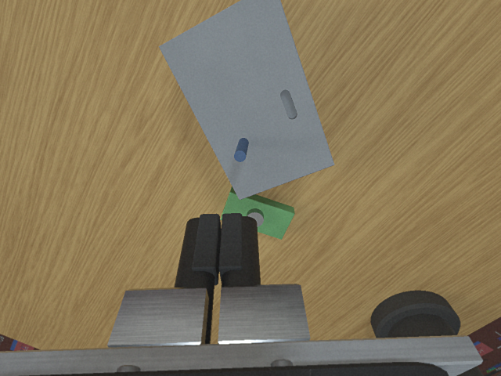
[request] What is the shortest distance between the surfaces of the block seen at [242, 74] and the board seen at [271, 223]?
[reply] approximately 20 mm
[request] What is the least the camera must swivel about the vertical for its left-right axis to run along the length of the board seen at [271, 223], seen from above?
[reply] approximately 19 degrees
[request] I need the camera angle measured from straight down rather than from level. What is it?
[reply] approximately 27 degrees
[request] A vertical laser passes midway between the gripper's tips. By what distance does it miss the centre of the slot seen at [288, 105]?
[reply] approximately 45 mm
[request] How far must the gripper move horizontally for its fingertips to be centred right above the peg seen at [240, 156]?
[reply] approximately 10 mm
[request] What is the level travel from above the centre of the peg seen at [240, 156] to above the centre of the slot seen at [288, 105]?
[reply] approximately 36 mm
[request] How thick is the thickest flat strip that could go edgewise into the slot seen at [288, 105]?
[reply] approximately 6 mm
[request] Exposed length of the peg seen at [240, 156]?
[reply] approximately 26 mm
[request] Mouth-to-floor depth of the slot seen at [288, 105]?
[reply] approximately 4 mm
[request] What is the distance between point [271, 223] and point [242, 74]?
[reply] approximately 141 mm
